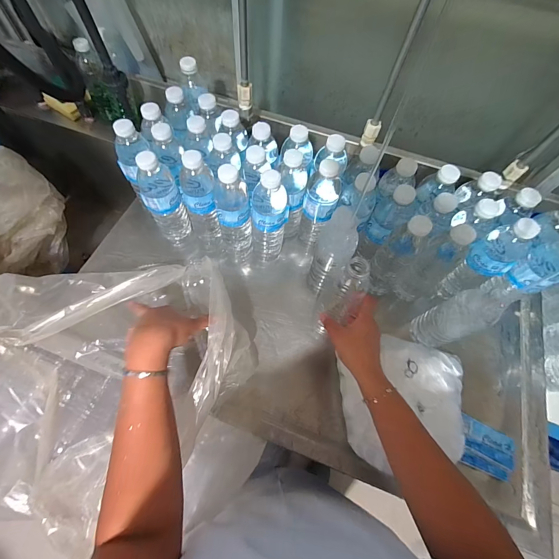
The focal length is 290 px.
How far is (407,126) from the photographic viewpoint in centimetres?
67.9

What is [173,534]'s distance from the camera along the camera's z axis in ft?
1.060

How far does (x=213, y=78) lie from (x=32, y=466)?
94.8 centimetres

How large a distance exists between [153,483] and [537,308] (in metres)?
0.734

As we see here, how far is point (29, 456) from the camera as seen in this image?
0.514 m

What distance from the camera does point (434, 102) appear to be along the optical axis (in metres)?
0.632

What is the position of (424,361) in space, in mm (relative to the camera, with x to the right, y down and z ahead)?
(234, 133, 481)

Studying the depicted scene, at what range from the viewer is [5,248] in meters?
0.719

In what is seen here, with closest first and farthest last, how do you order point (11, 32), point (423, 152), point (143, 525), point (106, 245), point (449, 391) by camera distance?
point (143, 525)
point (449, 391)
point (106, 245)
point (423, 152)
point (11, 32)

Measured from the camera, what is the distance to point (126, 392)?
33.8cm

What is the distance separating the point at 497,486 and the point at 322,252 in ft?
1.513

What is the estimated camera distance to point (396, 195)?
0.465 m

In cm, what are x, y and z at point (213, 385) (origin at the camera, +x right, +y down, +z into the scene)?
(-9.5, 15.2, 41.8)

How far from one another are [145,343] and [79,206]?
954mm

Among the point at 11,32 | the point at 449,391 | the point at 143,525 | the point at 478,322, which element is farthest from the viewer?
the point at 11,32

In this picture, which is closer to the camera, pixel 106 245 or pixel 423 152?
pixel 106 245

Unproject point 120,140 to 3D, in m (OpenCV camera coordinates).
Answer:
(-0.274, -0.238, 0.496)

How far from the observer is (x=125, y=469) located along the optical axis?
30.5 cm

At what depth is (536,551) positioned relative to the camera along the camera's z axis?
1.419ft

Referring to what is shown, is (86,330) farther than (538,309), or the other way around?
(538,309)

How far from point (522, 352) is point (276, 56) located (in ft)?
2.601

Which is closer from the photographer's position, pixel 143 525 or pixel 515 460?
pixel 143 525

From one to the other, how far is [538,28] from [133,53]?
0.871m
